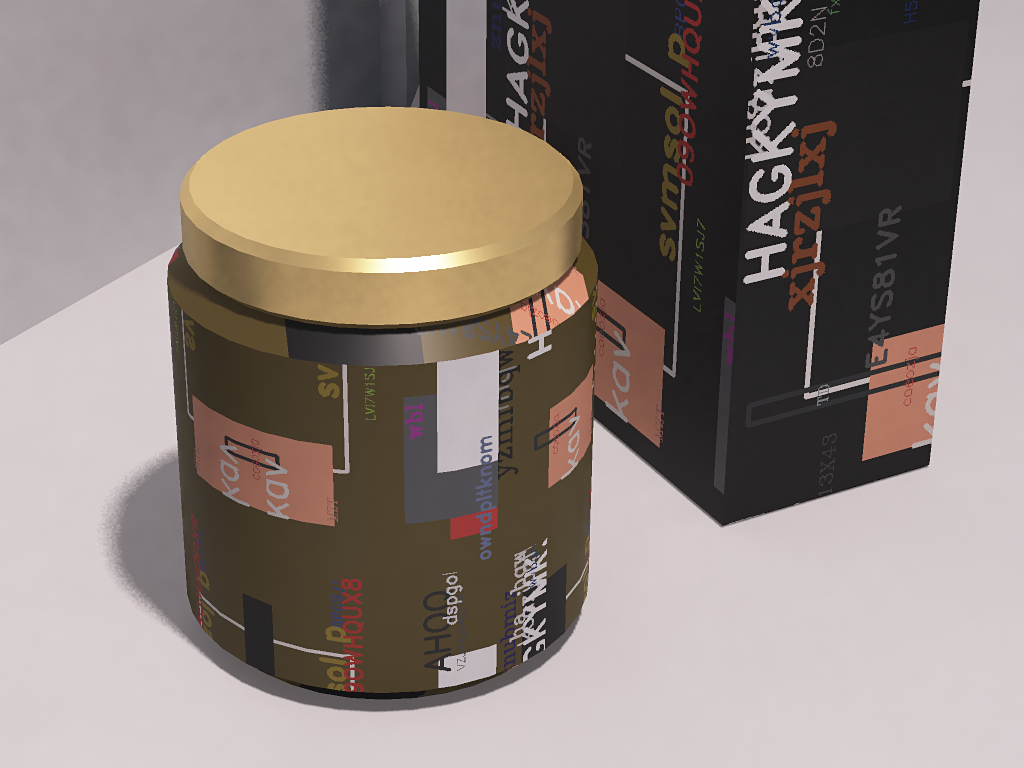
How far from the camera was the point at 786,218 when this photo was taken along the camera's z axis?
1.735 feet

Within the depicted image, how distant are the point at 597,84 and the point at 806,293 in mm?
73

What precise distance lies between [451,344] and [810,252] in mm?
114

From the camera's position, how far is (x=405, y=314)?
1.487 ft

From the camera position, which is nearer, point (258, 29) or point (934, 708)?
point (934, 708)

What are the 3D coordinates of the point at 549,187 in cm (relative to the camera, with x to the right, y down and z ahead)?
(0.8, -4.0, 48.0)

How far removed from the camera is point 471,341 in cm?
45.9

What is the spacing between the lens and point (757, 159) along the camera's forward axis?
0.52 m

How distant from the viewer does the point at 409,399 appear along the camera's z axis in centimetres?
45.8

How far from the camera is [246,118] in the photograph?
0.71 meters

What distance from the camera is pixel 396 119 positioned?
0.51m

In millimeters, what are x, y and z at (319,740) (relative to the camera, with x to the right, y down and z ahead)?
(-39, 73, 485)

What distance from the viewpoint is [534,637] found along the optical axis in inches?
19.70

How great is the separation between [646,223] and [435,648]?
0.416 ft

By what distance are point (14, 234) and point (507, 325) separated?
217 millimetres

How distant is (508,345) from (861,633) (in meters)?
0.12

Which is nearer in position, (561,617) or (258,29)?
(561,617)

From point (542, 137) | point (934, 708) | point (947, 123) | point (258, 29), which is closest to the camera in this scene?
point (934, 708)

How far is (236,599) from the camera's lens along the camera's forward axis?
19.41 inches

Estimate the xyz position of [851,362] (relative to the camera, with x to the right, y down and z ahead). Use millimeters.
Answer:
(80, -5, 558)

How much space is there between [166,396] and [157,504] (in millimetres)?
54

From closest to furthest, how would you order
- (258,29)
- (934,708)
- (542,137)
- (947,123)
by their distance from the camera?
(934,708) → (947,123) → (542,137) → (258,29)

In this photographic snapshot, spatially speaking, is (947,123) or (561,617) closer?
(561,617)
